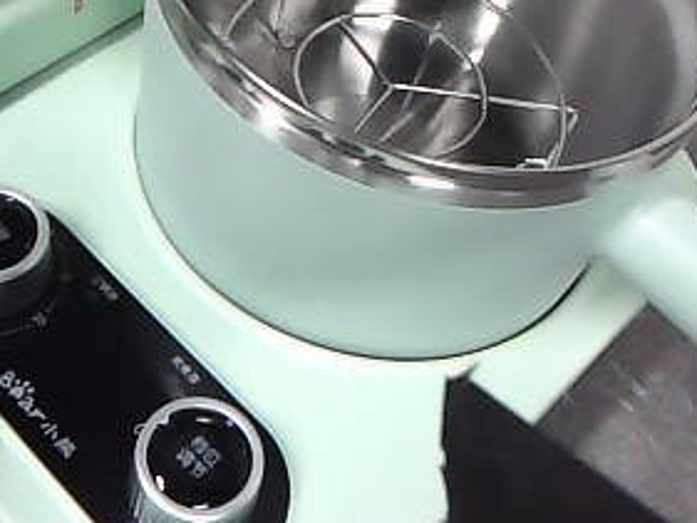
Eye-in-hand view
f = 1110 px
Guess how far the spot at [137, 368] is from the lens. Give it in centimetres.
Looks like 31.2 cm.
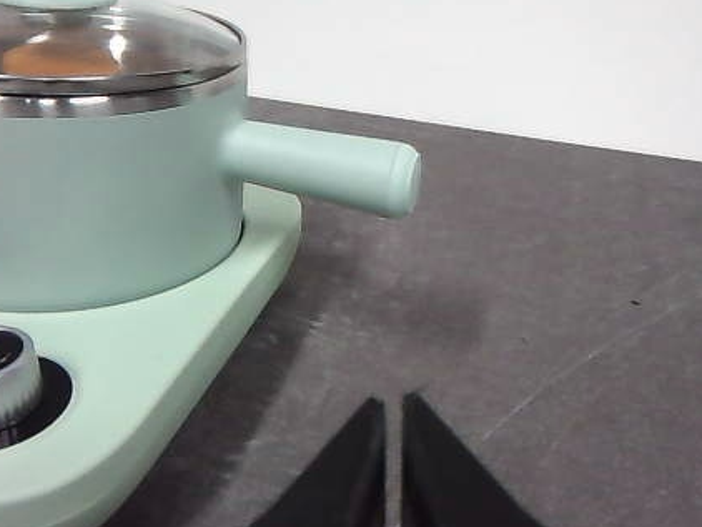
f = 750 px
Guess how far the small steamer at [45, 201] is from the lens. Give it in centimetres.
Looks like 28.2 cm.
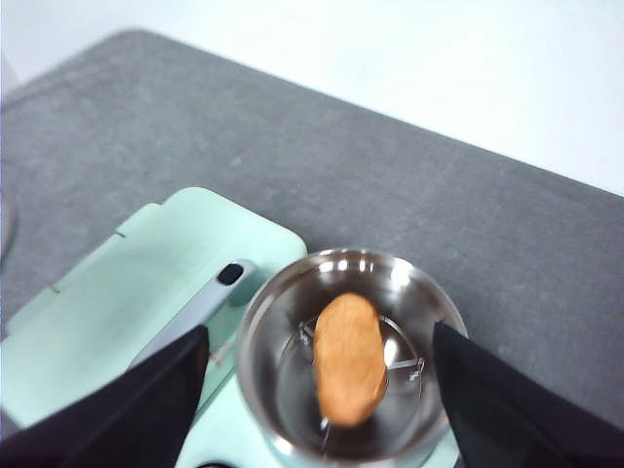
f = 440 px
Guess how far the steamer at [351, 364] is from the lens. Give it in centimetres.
Looks like 28.4 cm.
